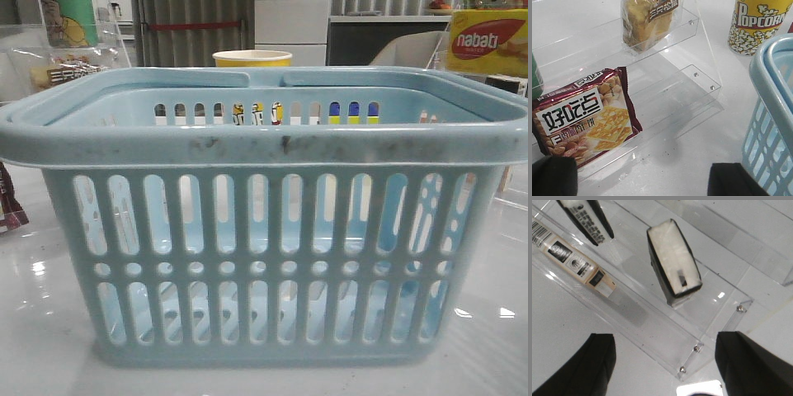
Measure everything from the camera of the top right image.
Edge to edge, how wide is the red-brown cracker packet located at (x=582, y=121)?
13.8 cm
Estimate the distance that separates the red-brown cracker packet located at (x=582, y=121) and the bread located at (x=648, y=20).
16.9 cm
